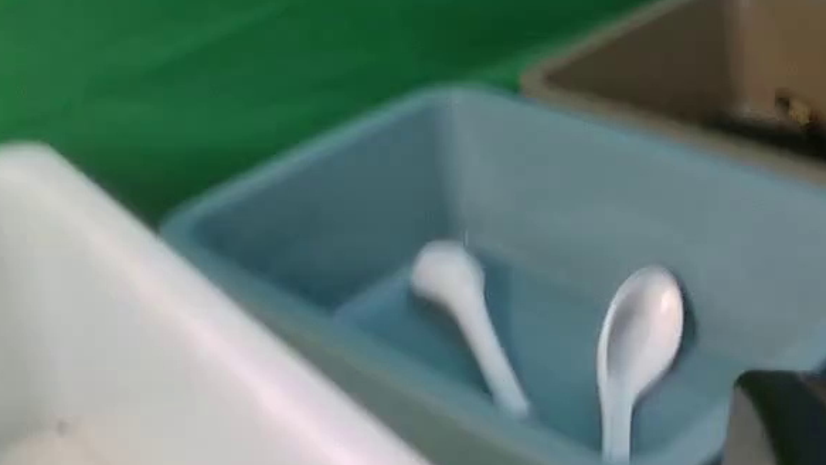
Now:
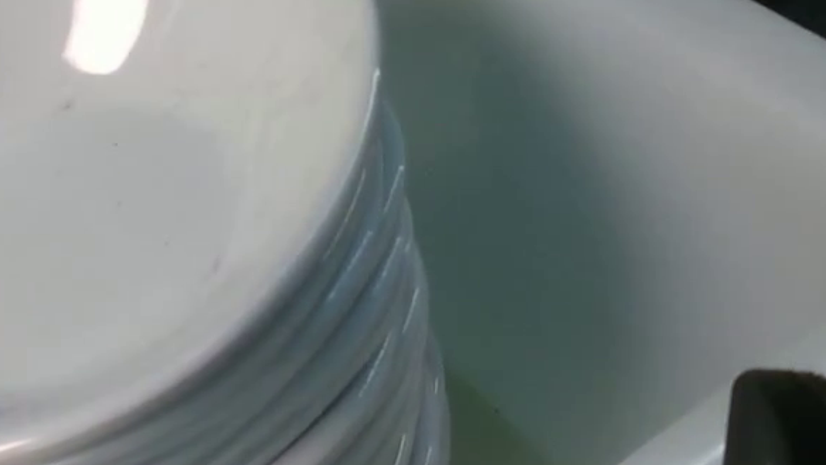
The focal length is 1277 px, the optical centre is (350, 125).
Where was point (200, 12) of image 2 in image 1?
out of view
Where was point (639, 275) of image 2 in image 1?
out of view
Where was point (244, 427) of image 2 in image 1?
out of view
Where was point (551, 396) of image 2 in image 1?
out of view
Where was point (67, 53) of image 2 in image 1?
out of view
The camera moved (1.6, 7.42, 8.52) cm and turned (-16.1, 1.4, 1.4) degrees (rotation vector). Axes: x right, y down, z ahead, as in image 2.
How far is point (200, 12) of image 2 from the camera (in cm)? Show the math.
In image 1: out of view, so can't triangulate
Estimated depth ≈ 24.0 cm
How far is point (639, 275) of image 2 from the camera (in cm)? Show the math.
In image 1: out of view, so can't triangulate
Estimated depth ≈ 25.8 cm
